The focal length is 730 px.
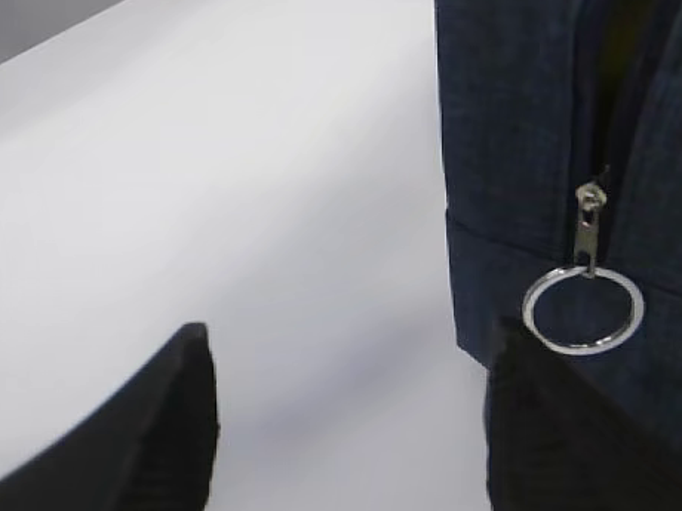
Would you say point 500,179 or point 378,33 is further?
point 378,33

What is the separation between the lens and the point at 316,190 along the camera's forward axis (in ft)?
1.299

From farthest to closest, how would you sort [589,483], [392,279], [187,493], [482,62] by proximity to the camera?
1. [392,279]
2. [482,62]
3. [187,493]
4. [589,483]

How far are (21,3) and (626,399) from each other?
76.2 centimetres

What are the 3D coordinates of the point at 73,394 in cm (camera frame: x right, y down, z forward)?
(-11.9, 6.2, 33.1)

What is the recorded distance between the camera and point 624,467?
3.06 inches

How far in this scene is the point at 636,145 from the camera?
157 millimetres

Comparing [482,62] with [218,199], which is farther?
[218,199]

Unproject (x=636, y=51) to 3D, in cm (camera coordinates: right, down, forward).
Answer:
(6.1, -4.2, 14.8)

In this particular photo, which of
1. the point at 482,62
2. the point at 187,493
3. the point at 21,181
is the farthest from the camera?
the point at 21,181

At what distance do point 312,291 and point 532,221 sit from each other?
0.540 ft

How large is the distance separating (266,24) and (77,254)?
26.2 centimetres

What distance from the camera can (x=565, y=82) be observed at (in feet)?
0.530

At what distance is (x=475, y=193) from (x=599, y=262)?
3.8cm

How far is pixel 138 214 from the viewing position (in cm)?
42.1

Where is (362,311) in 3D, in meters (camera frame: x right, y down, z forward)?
(0.010, 0.025, 0.323)

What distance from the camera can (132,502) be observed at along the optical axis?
0.079 m

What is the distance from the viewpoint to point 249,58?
1.755 feet

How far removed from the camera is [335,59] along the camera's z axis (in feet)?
1.644

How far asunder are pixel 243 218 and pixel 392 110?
0.116m

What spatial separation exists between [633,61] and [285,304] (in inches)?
8.57

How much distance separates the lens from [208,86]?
0.516m
